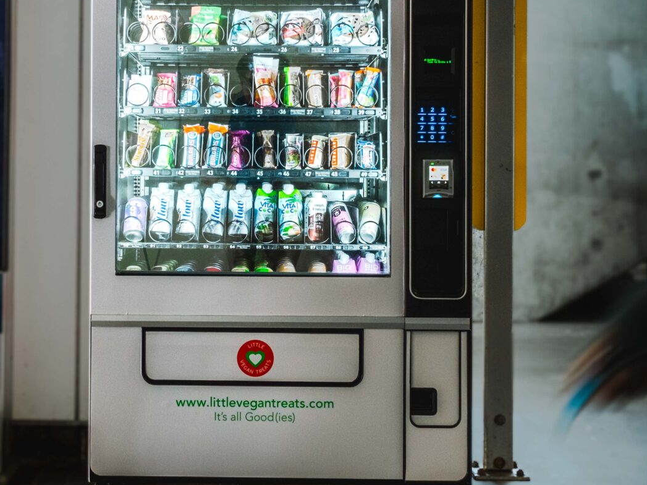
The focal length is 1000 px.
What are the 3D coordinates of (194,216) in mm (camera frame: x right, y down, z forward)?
(-464, -96, 3630)

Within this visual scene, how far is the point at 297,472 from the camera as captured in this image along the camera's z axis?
346cm

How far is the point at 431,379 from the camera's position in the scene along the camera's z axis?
3435mm

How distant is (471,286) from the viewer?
11.3 feet

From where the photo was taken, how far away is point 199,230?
11.8 feet

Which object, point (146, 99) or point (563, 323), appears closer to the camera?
point (146, 99)

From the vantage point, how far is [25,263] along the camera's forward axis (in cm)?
442

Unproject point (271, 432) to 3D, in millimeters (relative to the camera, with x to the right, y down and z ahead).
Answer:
(-176, 642, 3444)

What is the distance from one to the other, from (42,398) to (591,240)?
577cm

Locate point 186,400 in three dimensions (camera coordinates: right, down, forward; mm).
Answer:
(-467, 537, 3457)

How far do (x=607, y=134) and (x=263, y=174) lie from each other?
576cm

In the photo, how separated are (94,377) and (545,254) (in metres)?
6.17

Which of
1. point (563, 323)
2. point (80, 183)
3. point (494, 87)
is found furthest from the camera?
point (563, 323)

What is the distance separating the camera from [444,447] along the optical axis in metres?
3.43

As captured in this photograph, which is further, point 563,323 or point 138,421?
point 563,323

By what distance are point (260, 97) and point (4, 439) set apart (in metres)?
1.83

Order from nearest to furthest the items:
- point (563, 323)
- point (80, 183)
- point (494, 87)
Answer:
point (494, 87), point (80, 183), point (563, 323)

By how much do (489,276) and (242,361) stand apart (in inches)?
35.3

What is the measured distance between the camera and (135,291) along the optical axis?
3454 millimetres

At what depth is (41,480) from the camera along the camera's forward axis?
4274 mm

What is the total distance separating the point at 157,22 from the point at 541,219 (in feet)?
19.9

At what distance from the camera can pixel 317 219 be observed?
11.9 feet

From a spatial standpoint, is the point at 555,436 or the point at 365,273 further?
the point at 555,436
